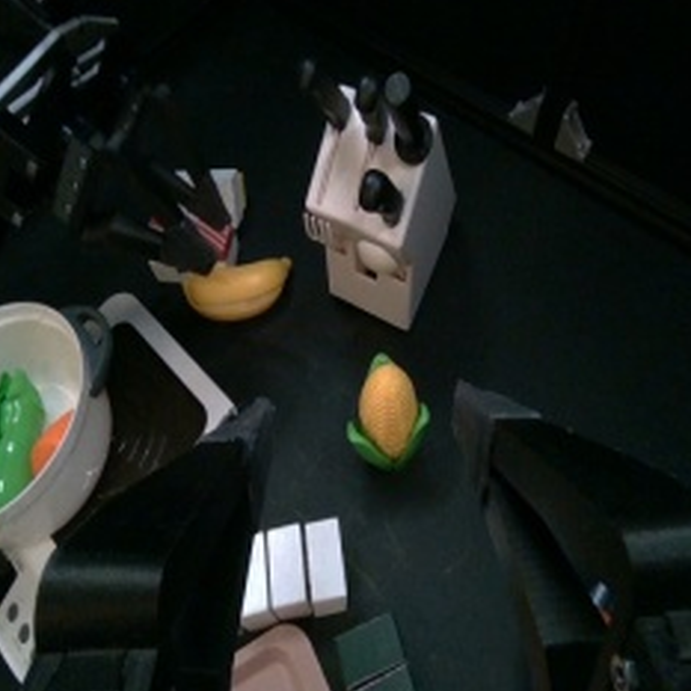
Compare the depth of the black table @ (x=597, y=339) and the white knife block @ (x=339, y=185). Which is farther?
the black table
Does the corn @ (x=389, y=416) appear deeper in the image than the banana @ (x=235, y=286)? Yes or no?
no
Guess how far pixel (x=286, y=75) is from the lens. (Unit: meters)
0.557m
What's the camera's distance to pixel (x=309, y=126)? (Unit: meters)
0.516m
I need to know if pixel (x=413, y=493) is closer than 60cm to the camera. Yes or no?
yes
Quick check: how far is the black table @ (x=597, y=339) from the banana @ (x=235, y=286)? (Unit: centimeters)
29.7cm
